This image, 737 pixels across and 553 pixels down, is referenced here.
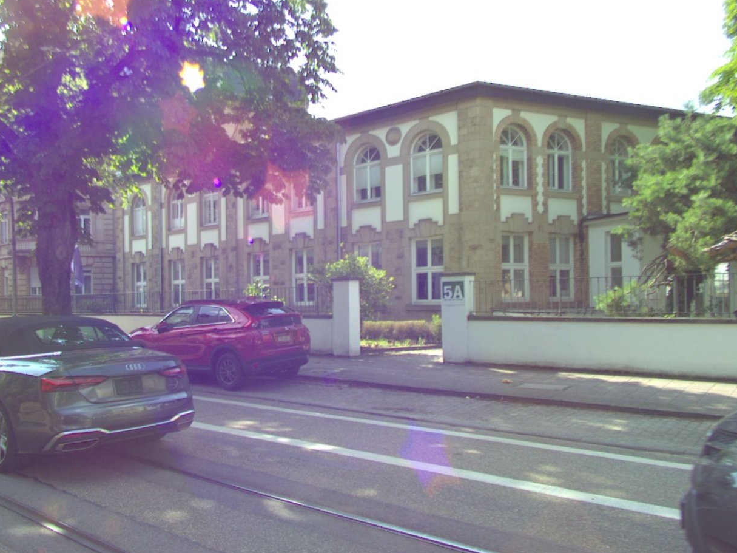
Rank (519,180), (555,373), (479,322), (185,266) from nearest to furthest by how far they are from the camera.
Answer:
(555,373), (479,322), (519,180), (185,266)

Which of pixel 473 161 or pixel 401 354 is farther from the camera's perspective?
pixel 473 161

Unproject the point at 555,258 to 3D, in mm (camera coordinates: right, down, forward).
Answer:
(6256, -579, 21713)

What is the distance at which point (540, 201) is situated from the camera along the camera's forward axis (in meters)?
21.1

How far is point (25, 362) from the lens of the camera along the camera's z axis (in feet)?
16.9

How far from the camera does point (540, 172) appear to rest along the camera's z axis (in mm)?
21205

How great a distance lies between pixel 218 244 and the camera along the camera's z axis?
26684 millimetres

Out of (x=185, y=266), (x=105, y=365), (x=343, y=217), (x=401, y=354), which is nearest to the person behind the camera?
(x=105, y=365)

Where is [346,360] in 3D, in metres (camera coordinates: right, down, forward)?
(-0.55, 1.96, 14.59)

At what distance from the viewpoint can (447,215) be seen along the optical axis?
20.5m

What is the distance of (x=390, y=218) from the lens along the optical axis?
21650 millimetres

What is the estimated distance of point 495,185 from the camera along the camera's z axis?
2030cm

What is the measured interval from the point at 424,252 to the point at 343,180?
4.18 m

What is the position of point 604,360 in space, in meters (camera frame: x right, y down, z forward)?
(4.30, 1.51, 11.91)

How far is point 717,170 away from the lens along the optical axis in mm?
15480

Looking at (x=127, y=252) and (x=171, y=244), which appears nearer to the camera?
(x=171, y=244)

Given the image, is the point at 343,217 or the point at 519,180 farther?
the point at 343,217

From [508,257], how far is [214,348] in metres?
13.6

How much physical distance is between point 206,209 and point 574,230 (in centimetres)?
1576

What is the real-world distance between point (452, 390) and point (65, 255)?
36.6 ft

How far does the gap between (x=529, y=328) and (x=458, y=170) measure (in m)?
8.85

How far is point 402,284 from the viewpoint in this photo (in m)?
21.3

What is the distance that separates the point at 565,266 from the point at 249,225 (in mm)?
12485
